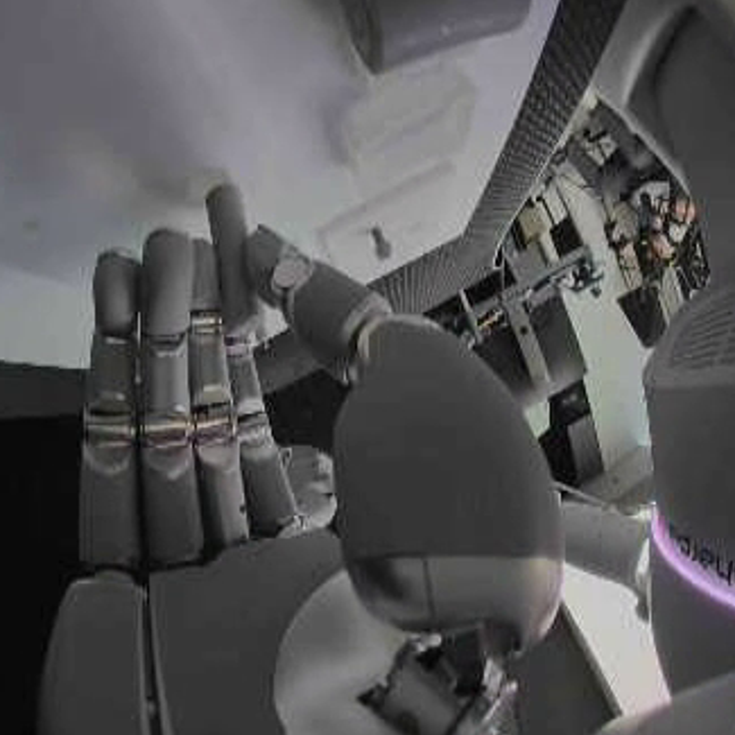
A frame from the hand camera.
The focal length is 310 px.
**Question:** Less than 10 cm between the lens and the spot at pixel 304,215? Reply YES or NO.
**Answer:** NO

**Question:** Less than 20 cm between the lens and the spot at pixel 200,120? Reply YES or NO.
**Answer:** YES

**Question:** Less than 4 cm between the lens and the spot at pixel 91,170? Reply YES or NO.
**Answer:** NO

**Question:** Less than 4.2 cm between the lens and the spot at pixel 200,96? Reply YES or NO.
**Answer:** NO

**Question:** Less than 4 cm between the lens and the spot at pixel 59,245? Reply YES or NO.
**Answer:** NO

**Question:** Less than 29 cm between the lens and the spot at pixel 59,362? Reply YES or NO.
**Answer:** YES

